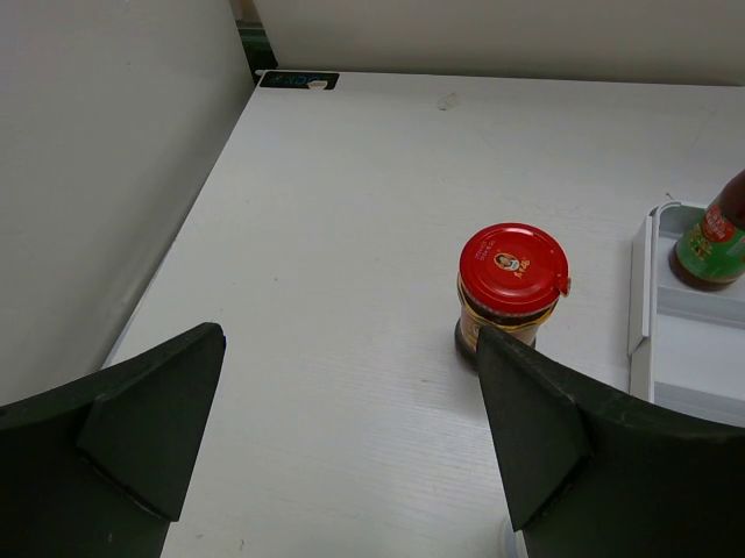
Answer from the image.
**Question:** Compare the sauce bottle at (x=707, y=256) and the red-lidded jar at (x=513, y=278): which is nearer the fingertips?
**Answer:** the red-lidded jar

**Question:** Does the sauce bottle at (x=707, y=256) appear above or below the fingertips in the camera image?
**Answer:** above

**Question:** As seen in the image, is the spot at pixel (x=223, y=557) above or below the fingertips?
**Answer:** below

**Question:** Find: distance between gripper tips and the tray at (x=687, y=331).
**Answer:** 35.3 centimetres

